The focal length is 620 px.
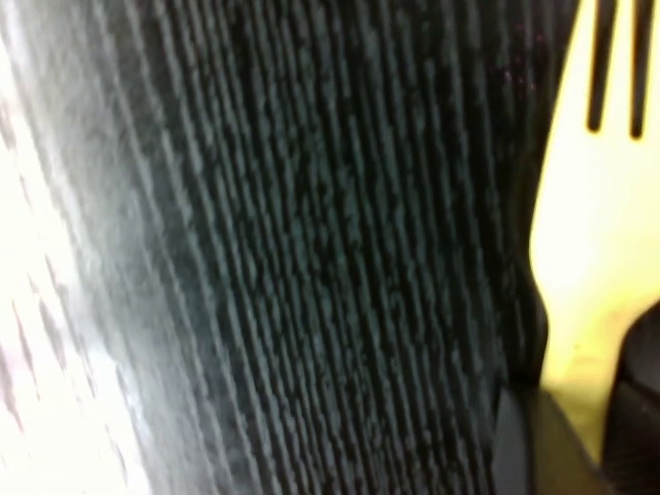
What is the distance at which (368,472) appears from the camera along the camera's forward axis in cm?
8.6

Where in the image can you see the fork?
(604, 258)
